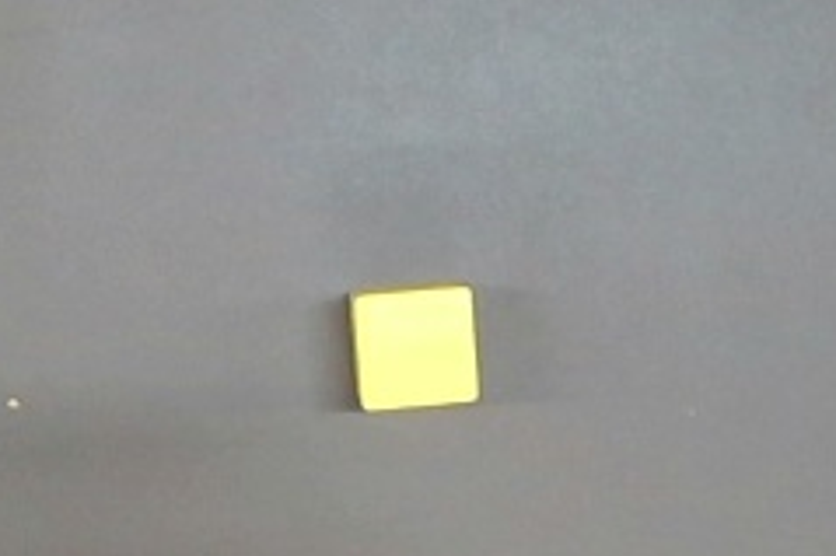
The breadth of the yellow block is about 5 cm.
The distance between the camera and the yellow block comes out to 58 cm.
